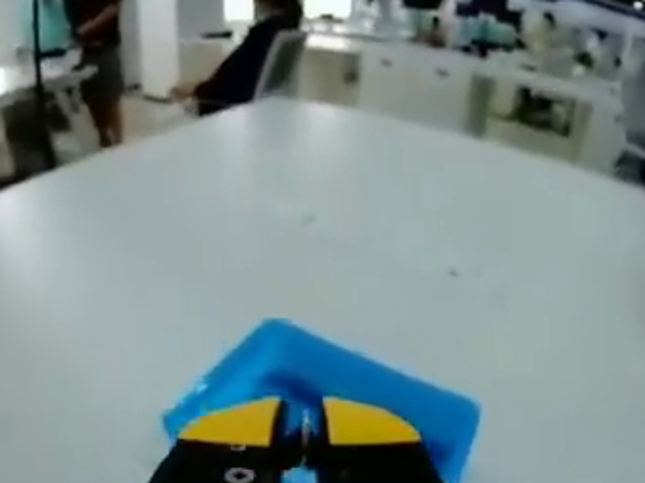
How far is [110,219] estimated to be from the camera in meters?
0.504

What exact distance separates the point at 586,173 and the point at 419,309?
660 millimetres

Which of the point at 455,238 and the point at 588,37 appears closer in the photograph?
the point at 455,238

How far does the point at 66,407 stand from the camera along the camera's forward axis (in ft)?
0.851

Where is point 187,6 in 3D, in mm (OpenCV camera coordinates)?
(-1256, -2190, 3206)

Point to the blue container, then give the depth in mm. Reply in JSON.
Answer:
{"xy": [321, 382], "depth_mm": 298}

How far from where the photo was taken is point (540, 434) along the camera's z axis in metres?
0.270

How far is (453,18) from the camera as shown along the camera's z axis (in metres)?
4.339

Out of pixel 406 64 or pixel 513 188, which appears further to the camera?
pixel 406 64

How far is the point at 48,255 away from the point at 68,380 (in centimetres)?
21.0

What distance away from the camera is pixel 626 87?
1.780 meters

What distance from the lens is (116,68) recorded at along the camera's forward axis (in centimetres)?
206.4

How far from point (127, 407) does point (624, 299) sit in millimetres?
549

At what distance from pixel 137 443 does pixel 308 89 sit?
3.555m

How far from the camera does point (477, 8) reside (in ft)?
14.318

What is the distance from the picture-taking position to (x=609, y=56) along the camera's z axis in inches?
141.20

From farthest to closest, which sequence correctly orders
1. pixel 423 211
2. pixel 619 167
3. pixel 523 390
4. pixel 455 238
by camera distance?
pixel 619 167
pixel 423 211
pixel 455 238
pixel 523 390

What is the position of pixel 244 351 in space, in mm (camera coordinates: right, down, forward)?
(-55, 81, 284)
